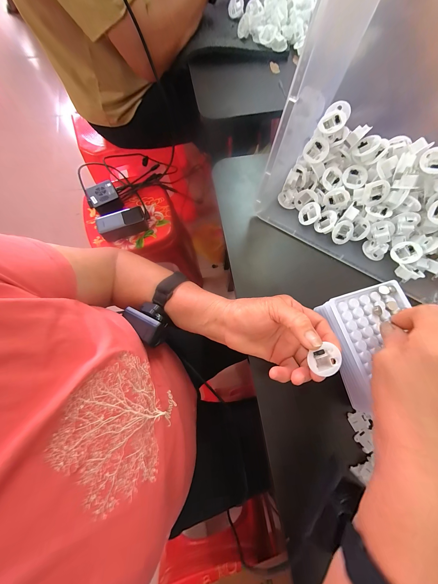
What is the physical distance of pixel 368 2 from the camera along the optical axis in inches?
7.88

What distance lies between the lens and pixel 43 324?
0.623ft

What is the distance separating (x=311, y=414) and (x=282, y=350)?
132 millimetres

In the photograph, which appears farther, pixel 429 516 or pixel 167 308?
pixel 167 308

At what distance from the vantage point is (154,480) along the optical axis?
22.0 cm

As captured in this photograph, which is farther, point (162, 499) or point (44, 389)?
point (162, 499)

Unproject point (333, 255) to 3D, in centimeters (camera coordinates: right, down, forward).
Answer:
(16.9, -5.4, 32.2)

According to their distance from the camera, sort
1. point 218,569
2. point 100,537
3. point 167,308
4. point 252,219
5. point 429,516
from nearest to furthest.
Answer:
point 429,516, point 100,537, point 167,308, point 252,219, point 218,569

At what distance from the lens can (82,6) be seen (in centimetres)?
43.6

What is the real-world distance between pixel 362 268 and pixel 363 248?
33 millimetres

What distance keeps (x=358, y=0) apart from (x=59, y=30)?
0.600 m

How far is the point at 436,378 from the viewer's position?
15.1 centimetres

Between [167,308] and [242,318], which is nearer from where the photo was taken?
[242,318]

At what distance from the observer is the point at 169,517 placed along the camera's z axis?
0.227 metres

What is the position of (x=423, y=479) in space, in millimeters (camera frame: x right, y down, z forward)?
(136, 125, 145)

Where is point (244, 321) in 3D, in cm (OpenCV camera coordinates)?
(2.8, 3.3, 24.4)

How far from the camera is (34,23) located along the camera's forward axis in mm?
460

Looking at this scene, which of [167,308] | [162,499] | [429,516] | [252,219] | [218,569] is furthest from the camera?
[218,569]

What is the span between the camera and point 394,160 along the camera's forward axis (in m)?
0.280

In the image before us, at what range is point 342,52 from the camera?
232mm

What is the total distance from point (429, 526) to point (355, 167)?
1.232 feet

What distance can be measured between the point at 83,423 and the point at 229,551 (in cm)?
58.3

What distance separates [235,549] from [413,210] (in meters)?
0.766
